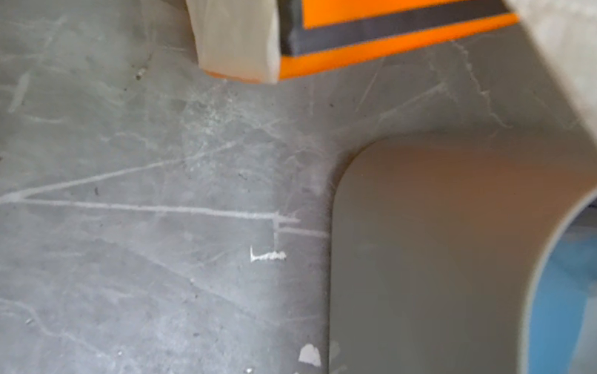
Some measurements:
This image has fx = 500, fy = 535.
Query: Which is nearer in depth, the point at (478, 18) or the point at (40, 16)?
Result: the point at (478, 18)
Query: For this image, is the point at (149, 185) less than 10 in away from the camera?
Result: yes
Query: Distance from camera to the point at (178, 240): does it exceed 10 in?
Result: no
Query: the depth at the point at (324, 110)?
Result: 6.6 in
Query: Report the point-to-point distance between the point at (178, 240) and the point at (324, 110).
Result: 2.5 in
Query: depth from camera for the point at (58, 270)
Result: 5.7 in
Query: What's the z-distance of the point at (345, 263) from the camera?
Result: 6.5 in
